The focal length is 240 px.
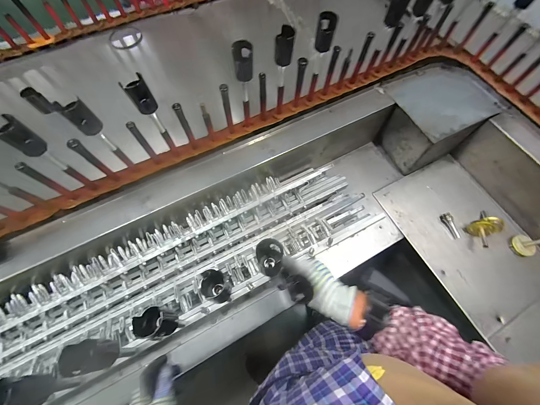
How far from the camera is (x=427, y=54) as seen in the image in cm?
78.2

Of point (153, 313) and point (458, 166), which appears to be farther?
point (458, 166)

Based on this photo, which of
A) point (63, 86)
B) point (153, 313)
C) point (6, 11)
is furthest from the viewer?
point (63, 86)

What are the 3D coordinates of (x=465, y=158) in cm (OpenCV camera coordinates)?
(66.3, -15.0, 80.9)

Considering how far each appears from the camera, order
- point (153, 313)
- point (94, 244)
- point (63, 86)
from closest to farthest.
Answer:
point (153, 313) → point (94, 244) → point (63, 86)

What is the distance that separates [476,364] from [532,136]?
72.6 centimetres

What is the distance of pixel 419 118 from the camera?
0.71 metres

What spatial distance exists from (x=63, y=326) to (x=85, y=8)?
3.116 ft

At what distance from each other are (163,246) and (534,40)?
110.2cm

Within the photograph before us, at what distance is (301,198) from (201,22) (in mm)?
833

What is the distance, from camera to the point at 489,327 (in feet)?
2.14

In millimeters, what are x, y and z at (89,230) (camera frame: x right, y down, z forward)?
(-462, 72, 620)

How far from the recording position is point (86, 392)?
23.87 inches

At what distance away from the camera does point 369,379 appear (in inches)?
9.46

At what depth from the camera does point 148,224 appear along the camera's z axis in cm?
66.0

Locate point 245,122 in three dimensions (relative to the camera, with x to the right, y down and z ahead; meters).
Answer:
(-0.066, -0.219, 0.655)

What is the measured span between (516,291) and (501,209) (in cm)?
25.5

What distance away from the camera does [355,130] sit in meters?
0.79

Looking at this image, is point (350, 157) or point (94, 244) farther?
point (350, 157)

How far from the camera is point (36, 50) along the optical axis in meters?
0.81

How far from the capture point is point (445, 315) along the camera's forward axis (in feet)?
2.36

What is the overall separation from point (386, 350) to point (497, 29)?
36.35 inches

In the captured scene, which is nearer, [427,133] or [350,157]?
[427,133]
